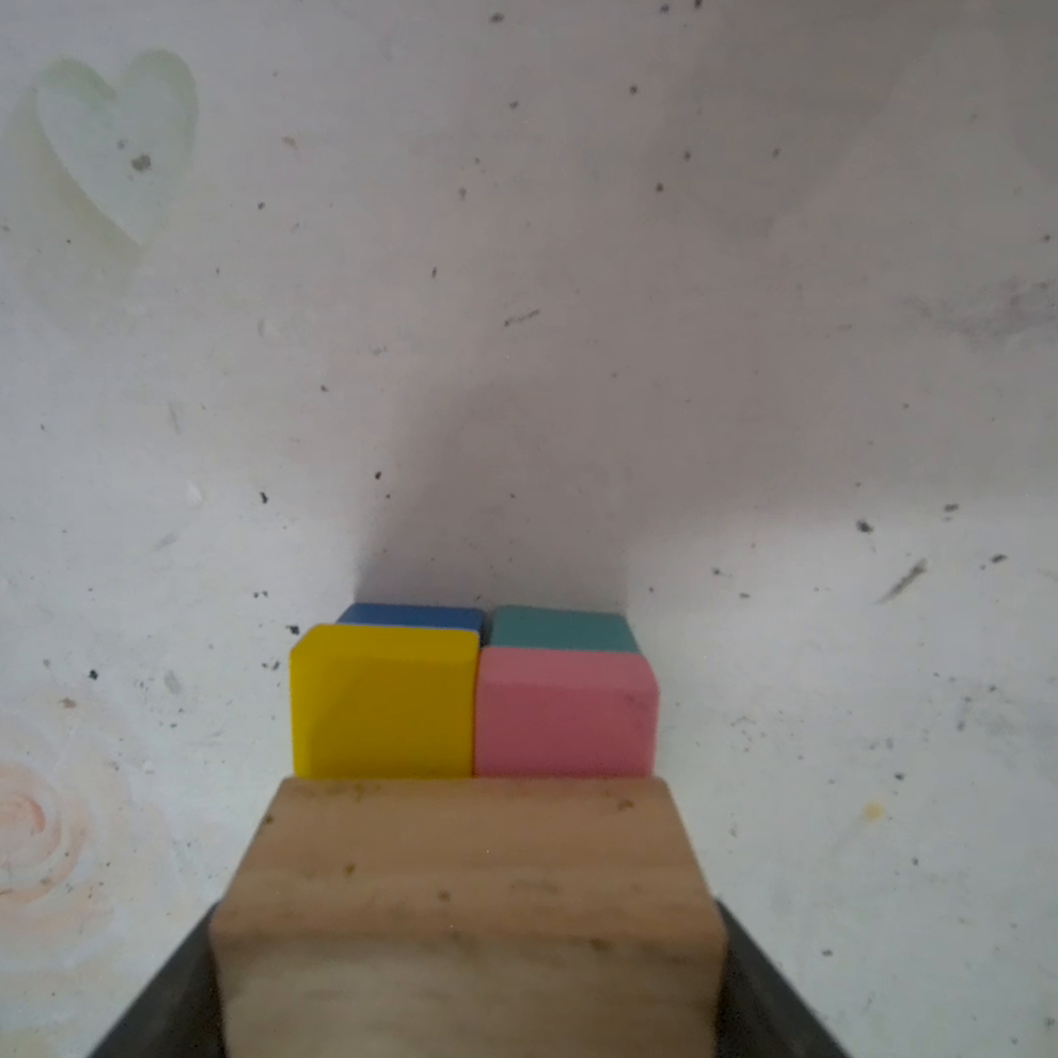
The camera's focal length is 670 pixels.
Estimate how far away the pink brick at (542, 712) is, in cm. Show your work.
True span ≈ 2.8 cm
Edges: (476, 710), (658, 716)
Apparent span = √((658 − 476)² + (716 − 710)²) = 182 px
Distance from the camera = focal length × true span / apparent span = 670 × 2.8 / 182 = 10.3 cm
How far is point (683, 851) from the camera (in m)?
0.089
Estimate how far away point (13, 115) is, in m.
0.136
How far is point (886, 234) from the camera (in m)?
0.127
